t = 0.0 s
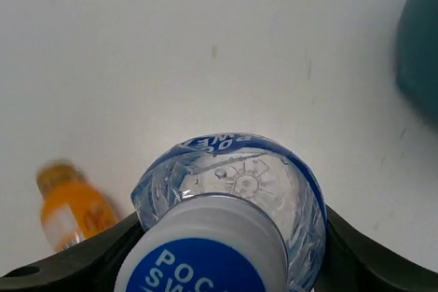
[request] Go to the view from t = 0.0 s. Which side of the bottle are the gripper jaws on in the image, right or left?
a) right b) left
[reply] a)
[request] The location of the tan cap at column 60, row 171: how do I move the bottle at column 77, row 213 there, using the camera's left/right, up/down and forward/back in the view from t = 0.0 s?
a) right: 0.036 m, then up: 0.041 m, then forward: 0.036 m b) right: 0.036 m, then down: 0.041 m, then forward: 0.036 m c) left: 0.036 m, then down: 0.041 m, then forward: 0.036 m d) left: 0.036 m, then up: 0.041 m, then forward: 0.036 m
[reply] d)
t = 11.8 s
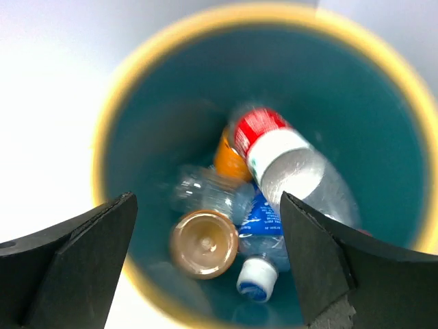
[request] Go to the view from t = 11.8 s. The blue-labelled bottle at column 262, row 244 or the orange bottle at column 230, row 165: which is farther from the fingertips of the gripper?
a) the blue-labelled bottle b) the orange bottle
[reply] b)
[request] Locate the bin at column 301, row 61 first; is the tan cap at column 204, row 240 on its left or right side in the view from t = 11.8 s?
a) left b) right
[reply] a)
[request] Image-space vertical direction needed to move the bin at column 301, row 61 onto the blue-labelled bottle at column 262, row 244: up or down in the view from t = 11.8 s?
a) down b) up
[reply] a)
